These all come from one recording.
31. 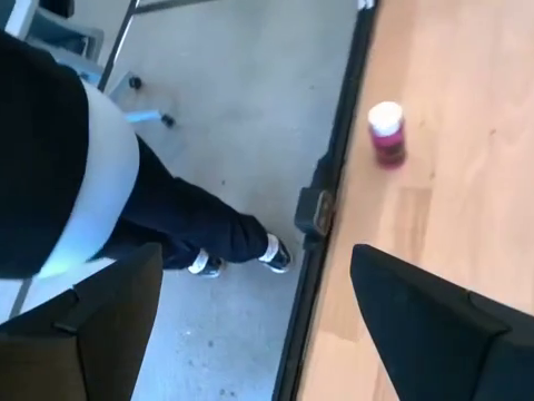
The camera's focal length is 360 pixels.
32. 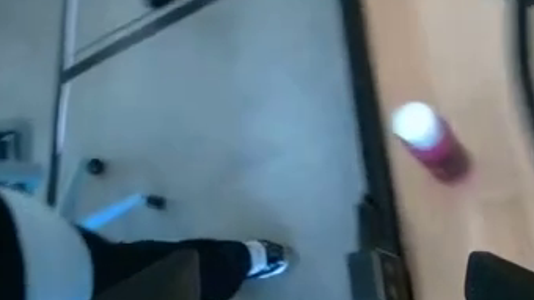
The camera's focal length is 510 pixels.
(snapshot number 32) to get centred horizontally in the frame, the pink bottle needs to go left.
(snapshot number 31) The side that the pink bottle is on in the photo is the right.
